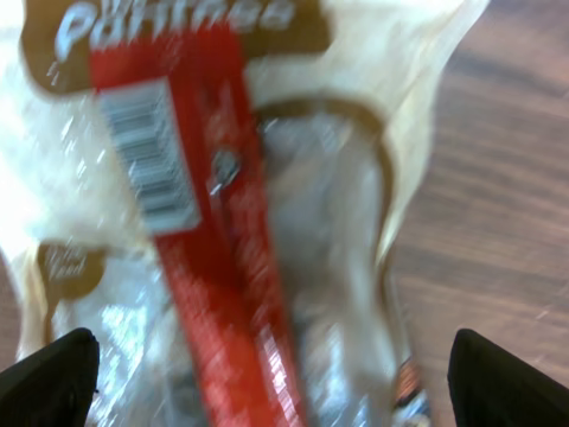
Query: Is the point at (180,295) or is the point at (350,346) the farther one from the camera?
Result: The point at (350,346)
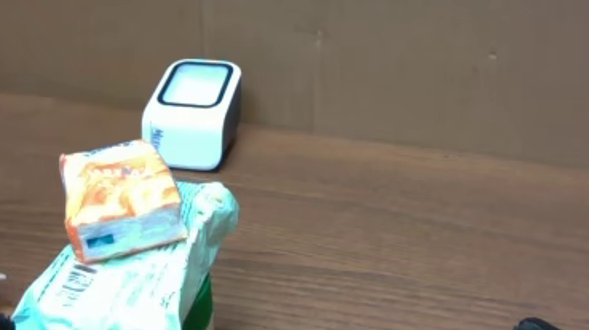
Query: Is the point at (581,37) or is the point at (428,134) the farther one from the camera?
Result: The point at (428,134)
